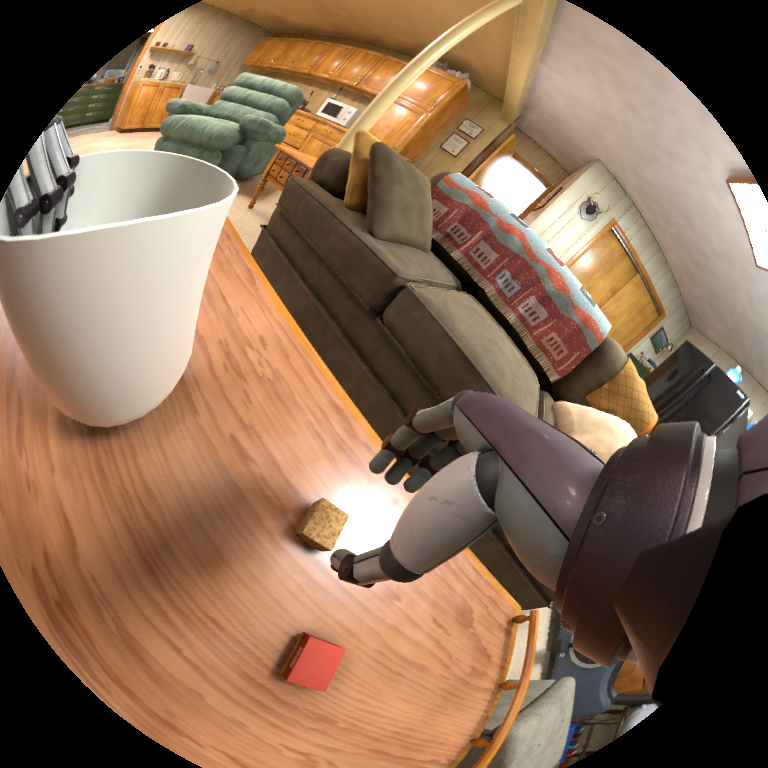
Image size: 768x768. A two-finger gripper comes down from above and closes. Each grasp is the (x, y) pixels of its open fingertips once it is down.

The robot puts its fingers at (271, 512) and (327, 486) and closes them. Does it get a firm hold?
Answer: No

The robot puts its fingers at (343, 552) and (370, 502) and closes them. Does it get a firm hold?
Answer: No

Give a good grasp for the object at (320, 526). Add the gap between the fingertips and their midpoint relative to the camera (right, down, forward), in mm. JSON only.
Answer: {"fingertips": [[295, 510], [341, 540]], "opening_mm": 57, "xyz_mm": [-66, 144, 226]}

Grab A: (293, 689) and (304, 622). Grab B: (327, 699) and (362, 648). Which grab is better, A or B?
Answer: A

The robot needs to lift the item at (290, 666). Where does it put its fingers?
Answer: [[281, 649], [338, 669]]

